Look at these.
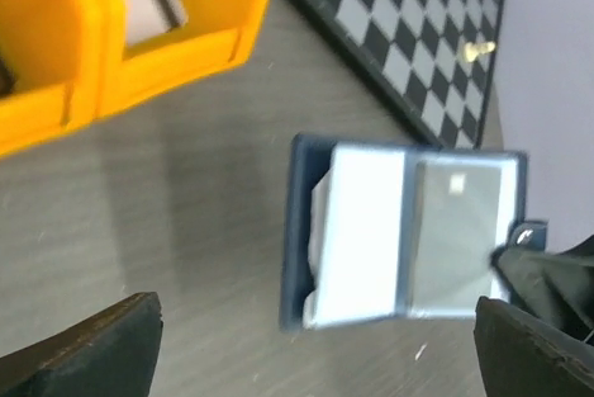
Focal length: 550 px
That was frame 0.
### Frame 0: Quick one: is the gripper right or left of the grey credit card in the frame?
Left.

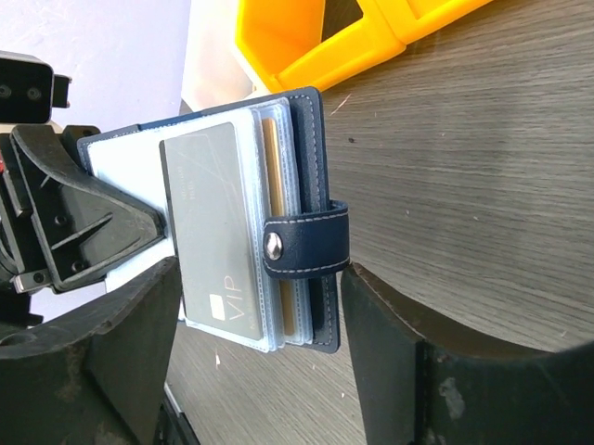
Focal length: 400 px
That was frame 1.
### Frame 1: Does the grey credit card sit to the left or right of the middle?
Left.

